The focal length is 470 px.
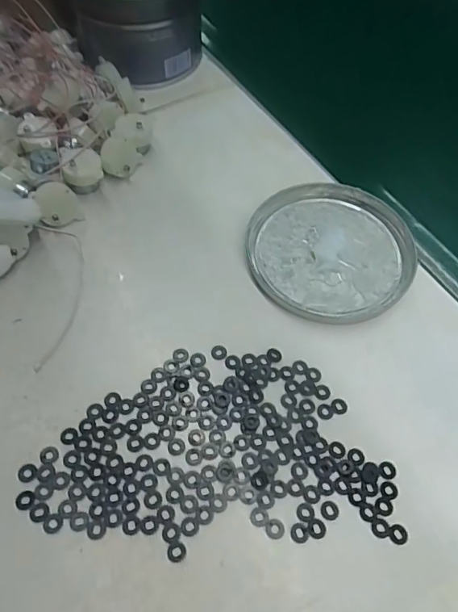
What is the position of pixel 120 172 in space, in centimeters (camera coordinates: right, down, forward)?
(-9.3, -11.5, 40.7)

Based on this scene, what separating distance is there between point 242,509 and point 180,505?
0.120ft

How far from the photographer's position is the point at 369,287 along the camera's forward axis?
14.48 inches

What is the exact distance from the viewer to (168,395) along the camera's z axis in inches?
12.32

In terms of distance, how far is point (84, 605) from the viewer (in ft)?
0.81

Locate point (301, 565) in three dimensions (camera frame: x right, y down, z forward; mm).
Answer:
(41, 144, 263)

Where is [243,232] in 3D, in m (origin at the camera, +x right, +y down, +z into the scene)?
(0.012, -0.059, 0.385)

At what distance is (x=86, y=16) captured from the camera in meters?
0.44

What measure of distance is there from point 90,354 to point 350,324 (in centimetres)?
18.8

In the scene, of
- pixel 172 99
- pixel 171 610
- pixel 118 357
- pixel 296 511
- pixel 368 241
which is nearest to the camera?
pixel 171 610

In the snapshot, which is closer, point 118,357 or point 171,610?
point 171,610

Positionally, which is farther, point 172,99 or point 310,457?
point 172,99

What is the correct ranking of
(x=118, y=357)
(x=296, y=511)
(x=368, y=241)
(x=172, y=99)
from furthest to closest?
(x=172, y=99) > (x=368, y=241) > (x=118, y=357) > (x=296, y=511)

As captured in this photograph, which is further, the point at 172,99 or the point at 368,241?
the point at 172,99

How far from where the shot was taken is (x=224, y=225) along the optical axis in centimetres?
38.8

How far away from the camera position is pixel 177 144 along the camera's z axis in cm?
44.3

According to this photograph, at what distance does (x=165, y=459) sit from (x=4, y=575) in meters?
0.10

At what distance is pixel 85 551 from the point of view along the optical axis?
260 mm

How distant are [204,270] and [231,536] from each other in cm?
19.3

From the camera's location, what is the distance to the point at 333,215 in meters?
0.40

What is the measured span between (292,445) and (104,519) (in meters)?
0.12

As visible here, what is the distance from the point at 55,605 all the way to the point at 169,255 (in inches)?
9.47

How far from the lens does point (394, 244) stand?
385 mm
